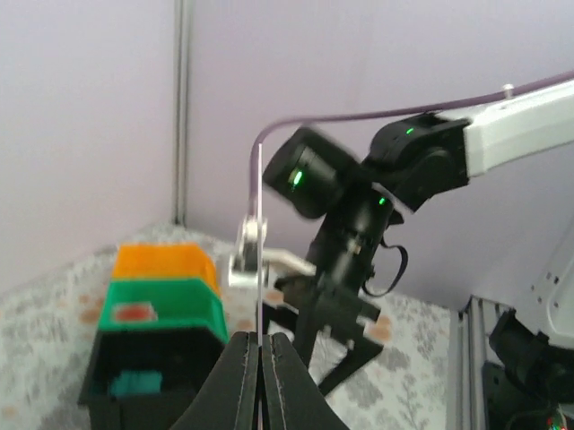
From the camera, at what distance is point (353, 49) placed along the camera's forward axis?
76.7 cm

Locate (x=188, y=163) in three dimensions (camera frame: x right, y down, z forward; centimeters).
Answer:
(-25.7, -13.4, 99.1)

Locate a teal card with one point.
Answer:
[134, 384]

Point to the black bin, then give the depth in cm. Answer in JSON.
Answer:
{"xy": [141, 354], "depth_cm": 50.2}

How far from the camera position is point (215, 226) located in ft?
3.323

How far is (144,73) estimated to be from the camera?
807 mm

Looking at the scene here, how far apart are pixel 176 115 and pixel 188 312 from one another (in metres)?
0.522

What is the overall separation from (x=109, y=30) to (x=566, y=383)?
87.1cm

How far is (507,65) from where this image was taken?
68.7 centimetres

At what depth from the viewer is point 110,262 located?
0.775 metres

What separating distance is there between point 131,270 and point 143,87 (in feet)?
1.300

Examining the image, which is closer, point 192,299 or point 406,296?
point 192,299

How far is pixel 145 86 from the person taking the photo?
0.821 meters

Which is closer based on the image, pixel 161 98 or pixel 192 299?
pixel 192 299

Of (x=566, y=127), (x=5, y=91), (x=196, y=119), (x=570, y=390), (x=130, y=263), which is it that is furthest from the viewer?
(x=196, y=119)

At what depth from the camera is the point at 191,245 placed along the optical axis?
0.725 m

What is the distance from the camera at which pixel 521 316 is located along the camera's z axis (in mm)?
490

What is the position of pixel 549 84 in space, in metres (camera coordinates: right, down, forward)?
(0.235, -0.117, 0.367)

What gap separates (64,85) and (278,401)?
0.737m
